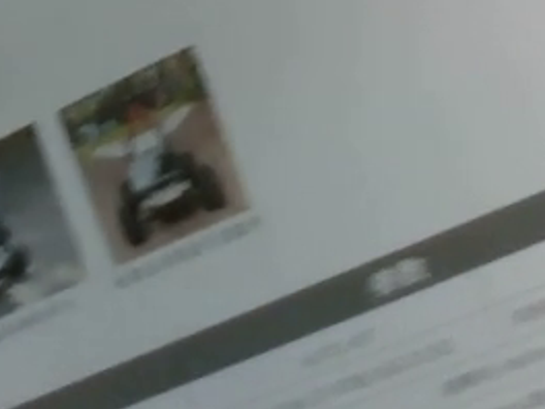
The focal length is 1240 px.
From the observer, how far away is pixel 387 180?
0.745ft

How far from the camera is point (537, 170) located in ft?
0.736

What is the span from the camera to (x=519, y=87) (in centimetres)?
22.6

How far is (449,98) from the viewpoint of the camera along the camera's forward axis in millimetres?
227
